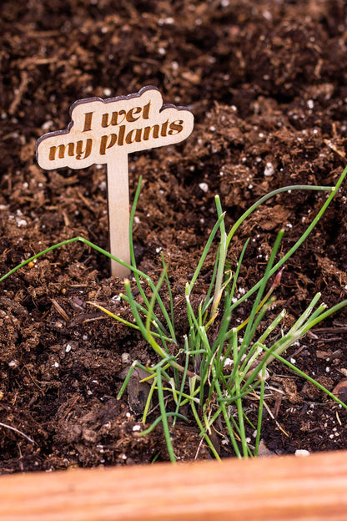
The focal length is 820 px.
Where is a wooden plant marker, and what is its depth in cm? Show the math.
Pixel: (113, 149)
Opposite edges: (112, 274), (145, 87)
Apparent size = sqrt((145 - 112)**2 + (274 - 87)**2) = 190 px
Physical size ~ 9.2 cm
Distance = focal length * physical size / apparent size = 820 * 9.2 / 190 = 39.7 cm
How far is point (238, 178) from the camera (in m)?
0.471
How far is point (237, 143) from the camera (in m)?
0.490
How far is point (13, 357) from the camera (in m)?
0.398
